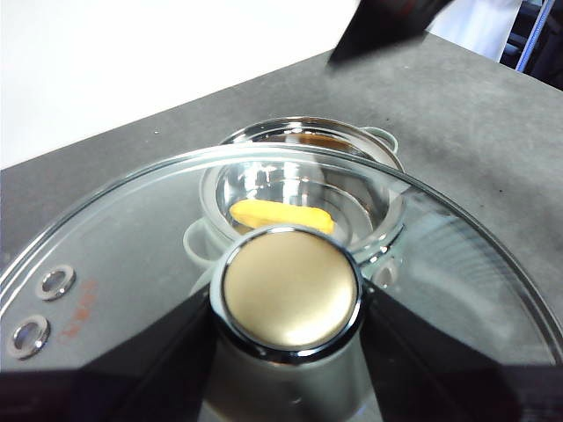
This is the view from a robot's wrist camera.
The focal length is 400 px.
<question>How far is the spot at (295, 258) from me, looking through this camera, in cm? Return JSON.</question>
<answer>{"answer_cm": 11.5}</answer>
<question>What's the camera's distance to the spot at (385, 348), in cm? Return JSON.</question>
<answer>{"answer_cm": 9.9}</answer>
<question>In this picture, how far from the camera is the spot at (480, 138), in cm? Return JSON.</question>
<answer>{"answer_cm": 72.6}</answer>
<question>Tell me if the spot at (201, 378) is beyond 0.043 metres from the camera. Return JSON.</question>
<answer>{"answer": true}</answer>
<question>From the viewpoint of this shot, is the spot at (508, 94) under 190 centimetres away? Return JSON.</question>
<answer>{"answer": true}</answer>
